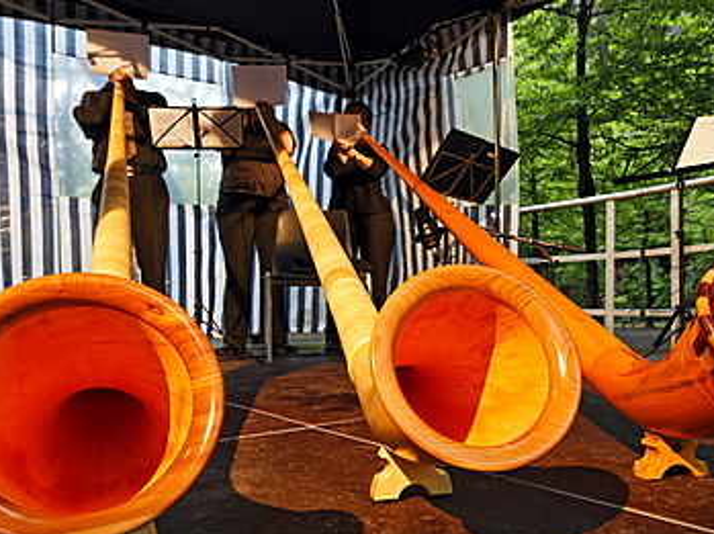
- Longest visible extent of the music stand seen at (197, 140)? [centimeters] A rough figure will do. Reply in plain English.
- My estimate is 142 centimetres.
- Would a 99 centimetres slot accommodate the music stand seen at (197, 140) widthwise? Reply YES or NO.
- YES
